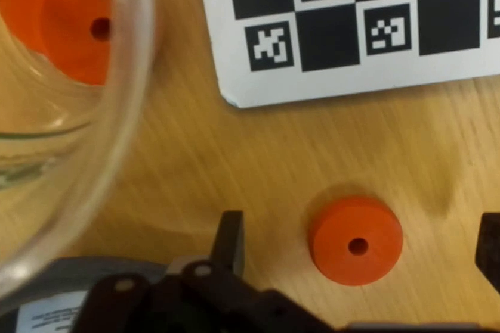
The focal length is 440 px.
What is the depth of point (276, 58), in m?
0.152
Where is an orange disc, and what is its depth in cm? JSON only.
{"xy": [356, 232], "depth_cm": 17.1}
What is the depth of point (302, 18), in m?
0.147
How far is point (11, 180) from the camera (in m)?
0.092
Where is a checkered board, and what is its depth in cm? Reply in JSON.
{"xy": [338, 22], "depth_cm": 14.7}
